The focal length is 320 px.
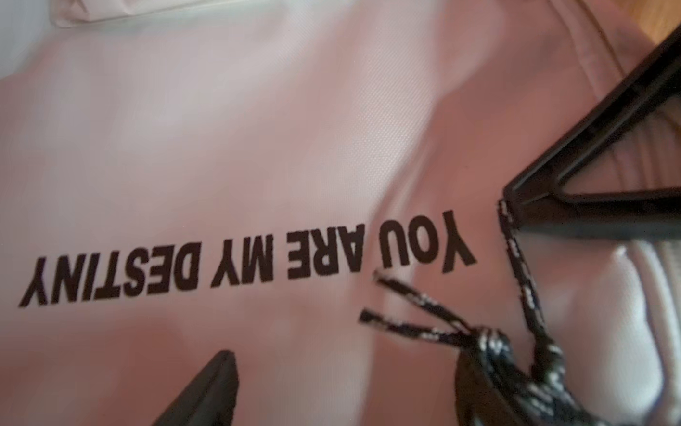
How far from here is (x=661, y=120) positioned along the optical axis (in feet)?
0.31

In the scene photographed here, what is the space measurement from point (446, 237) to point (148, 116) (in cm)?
13.4

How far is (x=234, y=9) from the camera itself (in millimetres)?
145

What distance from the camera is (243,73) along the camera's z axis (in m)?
0.14

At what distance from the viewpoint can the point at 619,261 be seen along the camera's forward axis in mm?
92

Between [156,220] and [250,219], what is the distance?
3.9 centimetres

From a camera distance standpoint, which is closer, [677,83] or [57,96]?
[677,83]

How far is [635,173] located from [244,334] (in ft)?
0.45

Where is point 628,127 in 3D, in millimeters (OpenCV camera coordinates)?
(86, -24, 94)

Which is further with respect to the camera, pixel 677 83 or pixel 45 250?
pixel 45 250

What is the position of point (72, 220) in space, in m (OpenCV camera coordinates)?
(-0.110, 0.002, 0.135)

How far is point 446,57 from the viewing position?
0.14 m

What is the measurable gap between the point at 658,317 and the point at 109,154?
19.6cm

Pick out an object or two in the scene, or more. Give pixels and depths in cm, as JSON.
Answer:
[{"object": "student bag", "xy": [174, 129], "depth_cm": 13.8}]

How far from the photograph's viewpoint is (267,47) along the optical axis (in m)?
0.14

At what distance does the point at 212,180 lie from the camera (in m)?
0.14

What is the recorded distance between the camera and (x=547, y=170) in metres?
0.10
